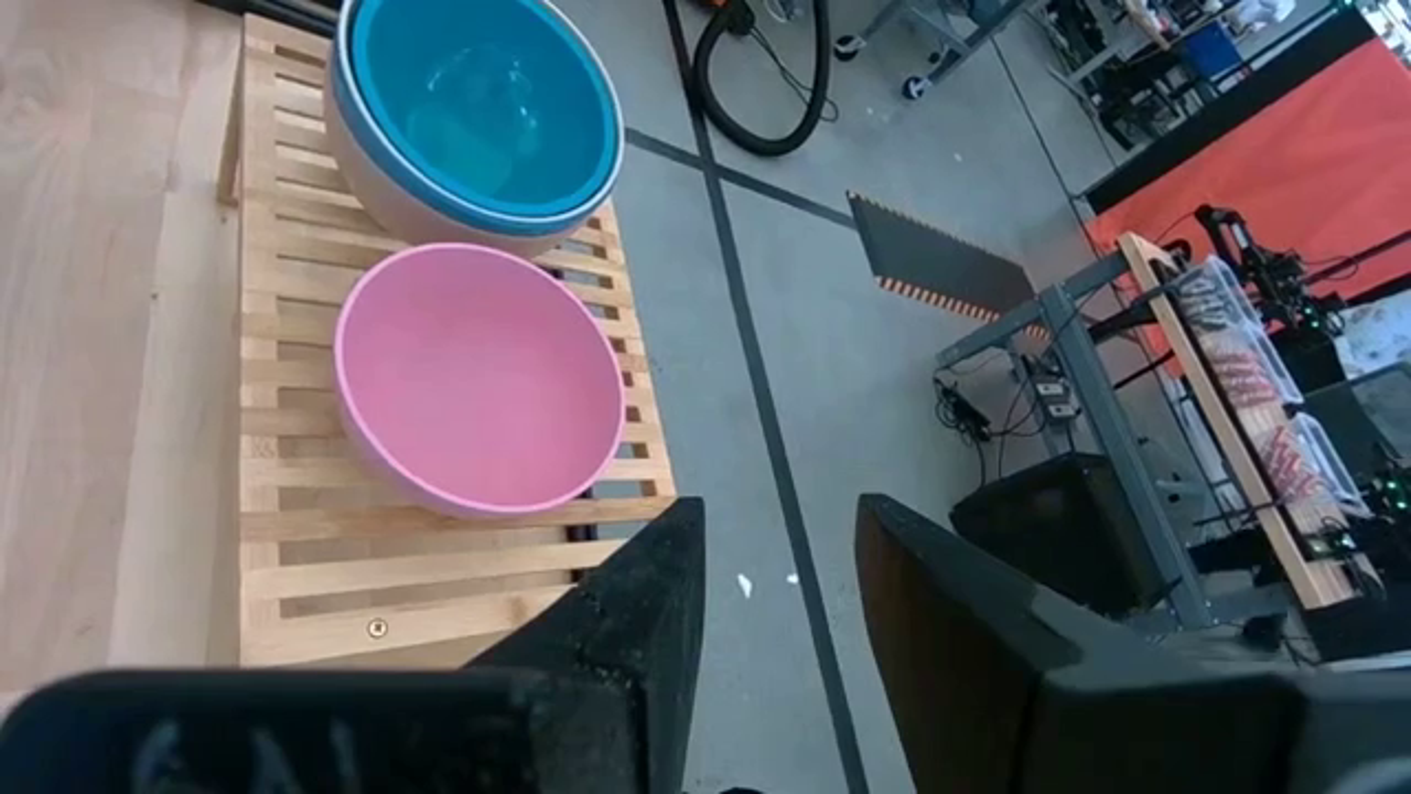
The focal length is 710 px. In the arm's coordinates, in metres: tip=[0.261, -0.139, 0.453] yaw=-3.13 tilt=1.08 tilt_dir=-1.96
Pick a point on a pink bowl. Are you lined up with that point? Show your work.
Pink bowl: pixel (472, 353)
Going straight down, the gripper lands at: (275, 775)
Error right in the picture ~ 0.006 m
Error up in the picture ~ 0.185 m
Picture right, in the arm's axes = (cos(yaw), sin(yaw)) = (cos(-3.13), sin(-3.13)) = (-1.000, -0.012)
Picture up, in the arm's axes = (-sin(yaw), cos(yaw)) = (0.012, -1.000)
Move = error right * picture right + error up * picture up = 0.006 * (-1.000, -0.012) + 0.185 * (0.012, -1.000) = (-0.004, -0.185) m
Goal = tip + move = (0.261, -0.139) + (-0.004, -0.185) = (0.257, -0.324) m
Distance to move = sqrt((-0.004)**2 + (-0.185)**2) = 0.185 m
Lined up (within 0.02 m)? 0.185 >= 0.02, so no
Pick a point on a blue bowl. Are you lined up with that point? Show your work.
Blue bowl: pixel (472, 89)
Going straight down, the gripper lands at: (275, 775)
Error right in the picture ~ -0.036 m, after correcting for the viewing angle (in raw pixels, the point is right of the landing spot)
Error up in the picture ~ 0.363 m
Picture right, in the arm's axes = (cos(yaw), sin(yaw)) = (cos(-3.13), sin(-3.13)) = (-1.000, -0.012)
Picture up, in the arm's axes = (-sin(yaw), cos(yaw)) = (0.012, -1.000)
Move = error right * picture right + error up * picture up = -0.036 * (-1.000, -0.012) + 0.363 * (0.012, -1.000) = (0.040, -0.363) m
Goal = tip + move = (0.261, -0.139) + (0.040, -0.363) = (0.301, -0.502) m
Distance to move = sqrt(0.040**2 + (-0.363)**2) = 0.365 m
Lined up (within 0.02 m)? 0.365 >= 0.02, so no
